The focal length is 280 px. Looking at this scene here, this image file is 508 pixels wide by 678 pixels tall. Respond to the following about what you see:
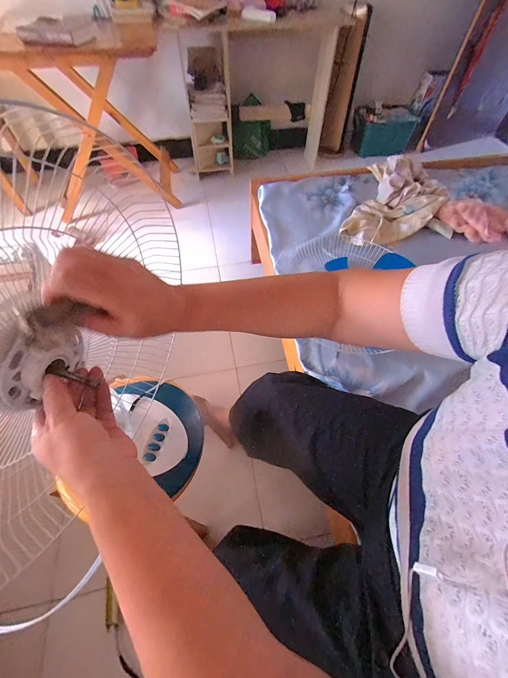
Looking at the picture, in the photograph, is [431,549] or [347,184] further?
[347,184]

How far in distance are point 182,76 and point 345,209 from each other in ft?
4.173

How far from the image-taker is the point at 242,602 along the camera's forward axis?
9.31 inches

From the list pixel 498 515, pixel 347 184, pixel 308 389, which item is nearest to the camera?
pixel 498 515

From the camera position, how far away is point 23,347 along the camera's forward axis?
257 millimetres

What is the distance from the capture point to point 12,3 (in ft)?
4.241

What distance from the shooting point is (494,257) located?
0.227 m

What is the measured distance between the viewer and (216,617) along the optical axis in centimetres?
20.8

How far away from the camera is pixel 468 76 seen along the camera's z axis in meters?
1.865

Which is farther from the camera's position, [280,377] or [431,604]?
[280,377]

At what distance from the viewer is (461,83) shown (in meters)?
1.882

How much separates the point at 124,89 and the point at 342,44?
1207 mm

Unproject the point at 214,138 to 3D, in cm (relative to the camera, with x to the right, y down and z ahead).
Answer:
(-24.1, -120.9, 169.4)

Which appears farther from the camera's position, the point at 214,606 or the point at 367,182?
the point at 367,182

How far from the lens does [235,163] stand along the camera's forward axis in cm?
197.5

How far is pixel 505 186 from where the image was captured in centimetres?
109.6

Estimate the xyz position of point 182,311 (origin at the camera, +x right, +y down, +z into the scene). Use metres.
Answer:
(-0.078, -0.030, 0.305)

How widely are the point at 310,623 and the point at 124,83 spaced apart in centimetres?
233.6

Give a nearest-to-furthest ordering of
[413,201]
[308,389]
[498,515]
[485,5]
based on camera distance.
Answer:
[498,515] < [308,389] < [413,201] < [485,5]

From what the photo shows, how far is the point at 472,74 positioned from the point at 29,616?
3.407 meters

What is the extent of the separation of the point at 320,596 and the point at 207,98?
6.743 feet

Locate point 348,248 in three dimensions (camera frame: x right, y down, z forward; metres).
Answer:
(0.316, -0.304, 0.940)

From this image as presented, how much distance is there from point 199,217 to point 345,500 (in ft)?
5.218
